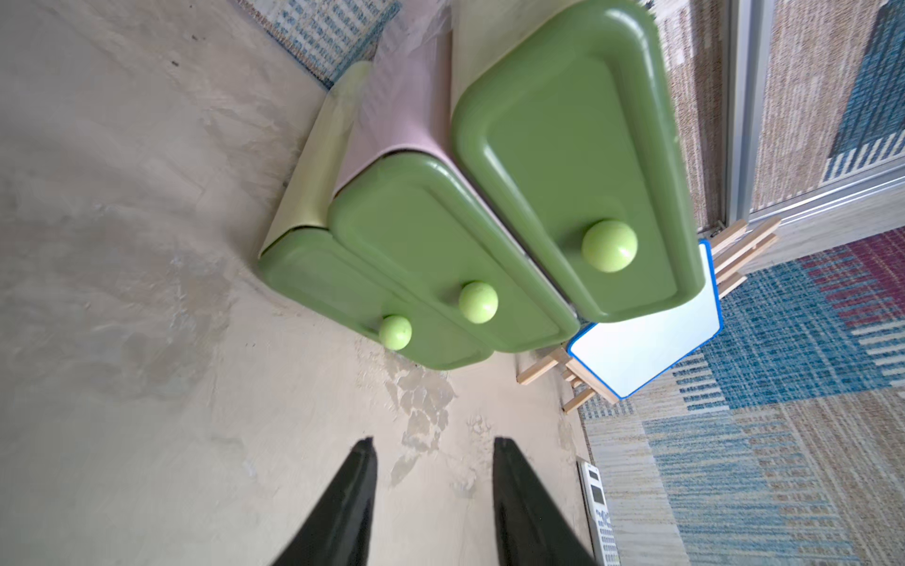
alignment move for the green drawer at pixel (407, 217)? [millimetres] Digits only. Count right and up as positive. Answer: -14, 44
